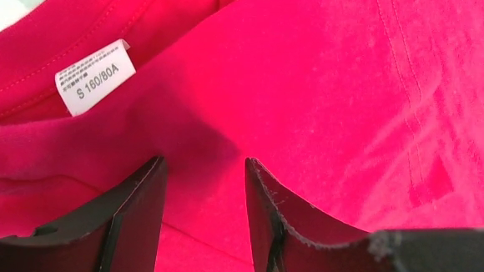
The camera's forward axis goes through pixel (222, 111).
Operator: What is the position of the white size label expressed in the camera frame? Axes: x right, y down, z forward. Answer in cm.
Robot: (-3.9, -1.0, 9.8)
